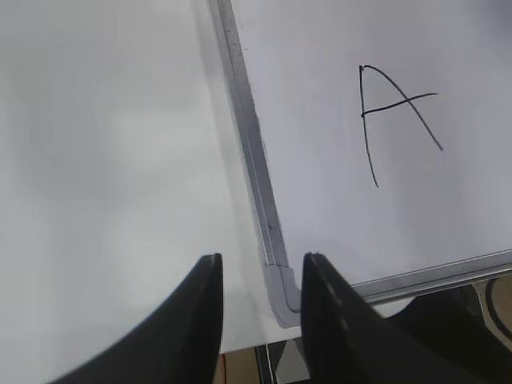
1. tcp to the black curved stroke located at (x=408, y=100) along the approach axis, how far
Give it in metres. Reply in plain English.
Looking down the gripper's axis, the fingertips are behind the black curved stroke located at (x=408, y=100) by 0.27 m.
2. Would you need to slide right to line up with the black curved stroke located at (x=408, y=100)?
yes
